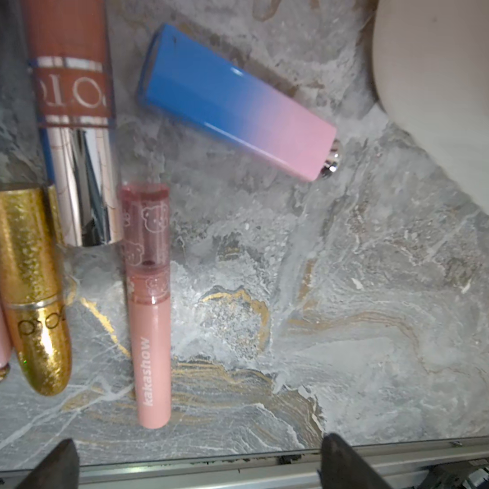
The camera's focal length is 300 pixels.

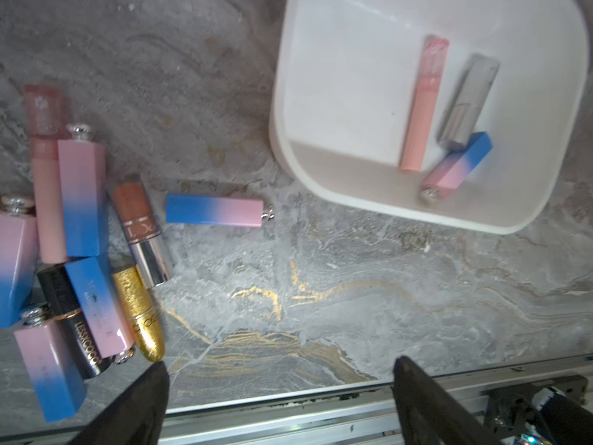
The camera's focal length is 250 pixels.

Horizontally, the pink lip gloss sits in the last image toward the right.
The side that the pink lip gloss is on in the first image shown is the left.
